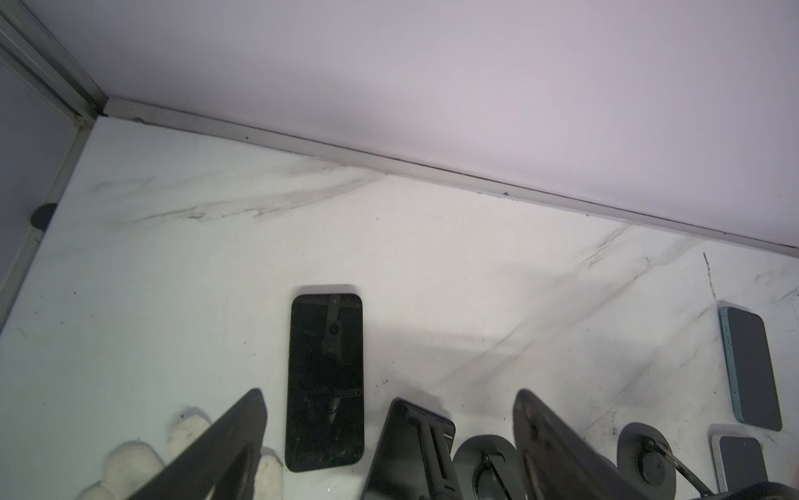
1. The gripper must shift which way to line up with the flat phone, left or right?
left
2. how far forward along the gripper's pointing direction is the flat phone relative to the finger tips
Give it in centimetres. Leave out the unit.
12.6
